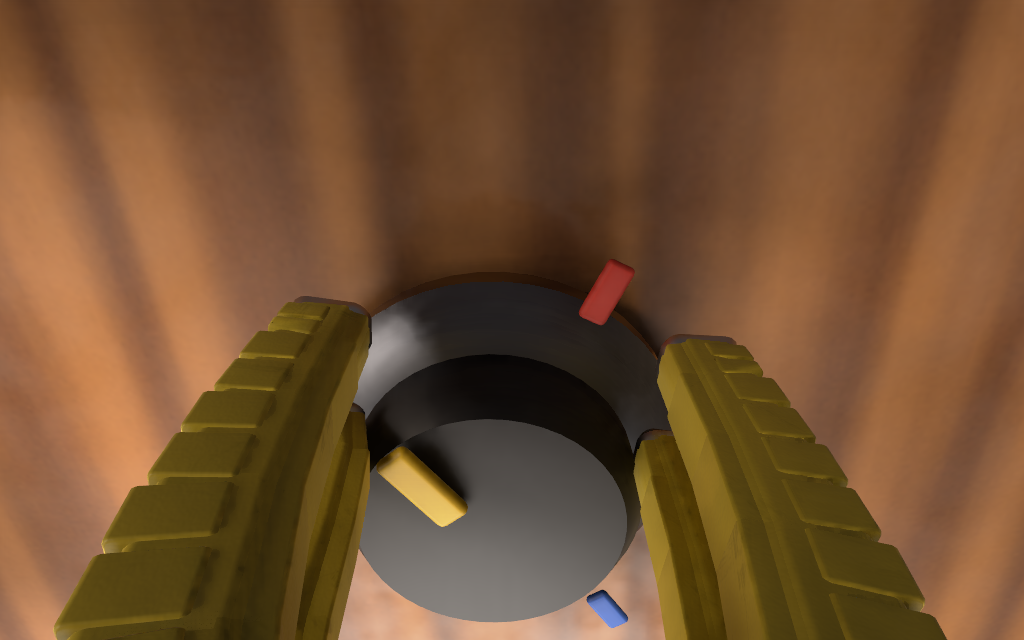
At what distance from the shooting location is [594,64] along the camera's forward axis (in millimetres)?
144

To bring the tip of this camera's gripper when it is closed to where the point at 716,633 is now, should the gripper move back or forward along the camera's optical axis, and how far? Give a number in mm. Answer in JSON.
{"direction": "back", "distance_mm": 45}

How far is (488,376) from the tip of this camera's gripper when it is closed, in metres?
0.008

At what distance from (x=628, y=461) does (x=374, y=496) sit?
0.229ft

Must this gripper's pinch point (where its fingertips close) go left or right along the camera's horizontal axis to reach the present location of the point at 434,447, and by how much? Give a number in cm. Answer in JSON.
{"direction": "left", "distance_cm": 1.9}

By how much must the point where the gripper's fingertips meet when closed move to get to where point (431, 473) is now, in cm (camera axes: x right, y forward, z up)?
(-2.0, -0.6, -1.8)

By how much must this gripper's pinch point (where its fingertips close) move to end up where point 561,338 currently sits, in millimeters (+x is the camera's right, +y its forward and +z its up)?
(14, 13, 16)

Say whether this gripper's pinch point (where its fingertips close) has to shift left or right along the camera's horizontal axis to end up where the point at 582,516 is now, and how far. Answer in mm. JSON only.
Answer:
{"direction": "right", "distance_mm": 19}

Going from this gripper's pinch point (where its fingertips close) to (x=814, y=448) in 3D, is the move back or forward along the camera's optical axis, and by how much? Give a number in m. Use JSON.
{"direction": "back", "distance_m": 0.044}

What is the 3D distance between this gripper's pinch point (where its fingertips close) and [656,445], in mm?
41

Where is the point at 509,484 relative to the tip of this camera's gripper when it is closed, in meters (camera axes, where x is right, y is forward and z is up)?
(0.000, -0.001, -0.022)

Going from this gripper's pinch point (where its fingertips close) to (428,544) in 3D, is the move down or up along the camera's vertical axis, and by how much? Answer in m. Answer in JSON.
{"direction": "down", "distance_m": 0.041}

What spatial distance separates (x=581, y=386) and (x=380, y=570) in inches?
3.14

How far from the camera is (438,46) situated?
0.465 feet

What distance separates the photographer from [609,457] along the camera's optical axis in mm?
148

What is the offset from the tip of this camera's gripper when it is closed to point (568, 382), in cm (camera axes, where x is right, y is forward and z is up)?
(1.6, 1.0, 0.3)

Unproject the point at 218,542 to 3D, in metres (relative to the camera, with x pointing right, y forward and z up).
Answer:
(-0.037, 0.070, -0.028)

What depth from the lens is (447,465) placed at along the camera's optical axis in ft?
0.471

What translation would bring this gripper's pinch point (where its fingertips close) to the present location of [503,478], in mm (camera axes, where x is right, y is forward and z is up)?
(-2, -1, -20)

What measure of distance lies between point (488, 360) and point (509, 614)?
8.0 centimetres
